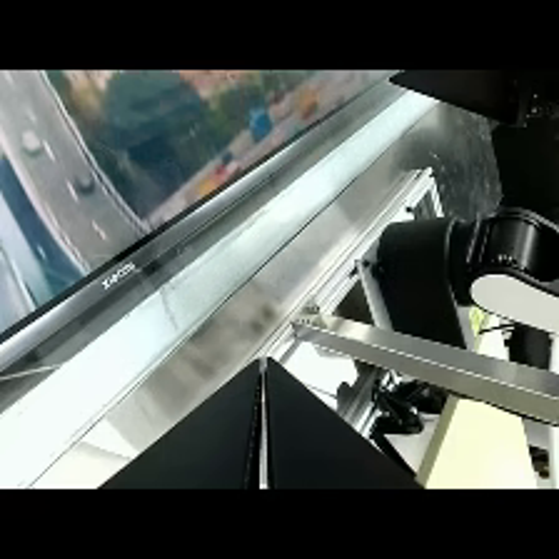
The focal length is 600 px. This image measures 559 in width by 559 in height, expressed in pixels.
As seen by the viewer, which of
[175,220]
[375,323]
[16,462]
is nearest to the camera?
[16,462]

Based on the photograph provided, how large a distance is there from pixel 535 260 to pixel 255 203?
9.53 inches

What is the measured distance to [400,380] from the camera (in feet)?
2.066

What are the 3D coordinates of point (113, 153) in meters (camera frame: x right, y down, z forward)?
(-0.096, -0.088, 0.390)

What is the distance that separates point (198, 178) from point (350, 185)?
211 mm

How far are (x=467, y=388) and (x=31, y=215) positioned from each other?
27.9cm

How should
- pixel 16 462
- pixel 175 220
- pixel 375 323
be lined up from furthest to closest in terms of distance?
1. pixel 375 323
2. pixel 175 220
3. pixel 16 462

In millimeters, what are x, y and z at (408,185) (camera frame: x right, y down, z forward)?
(175, -123, 713)

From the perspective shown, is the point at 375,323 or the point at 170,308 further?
the point at 375,323

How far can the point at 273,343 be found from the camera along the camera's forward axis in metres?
0.476

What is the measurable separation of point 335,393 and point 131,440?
0.240 meters

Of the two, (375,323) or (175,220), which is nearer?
(175,220)

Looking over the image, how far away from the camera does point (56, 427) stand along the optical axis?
1.098ft

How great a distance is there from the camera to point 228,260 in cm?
45.2

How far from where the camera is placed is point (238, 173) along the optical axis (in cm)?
49.1

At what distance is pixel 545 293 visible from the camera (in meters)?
0.498

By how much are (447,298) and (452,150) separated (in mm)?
387

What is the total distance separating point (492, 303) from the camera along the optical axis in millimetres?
540

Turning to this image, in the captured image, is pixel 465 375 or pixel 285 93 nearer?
pixel 465 375

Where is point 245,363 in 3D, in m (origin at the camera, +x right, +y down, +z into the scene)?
(-0.012, 0.058, 0.467)

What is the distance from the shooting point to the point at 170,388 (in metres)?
0.404

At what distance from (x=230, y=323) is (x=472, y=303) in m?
0.255

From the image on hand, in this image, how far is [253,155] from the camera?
1.673 ft
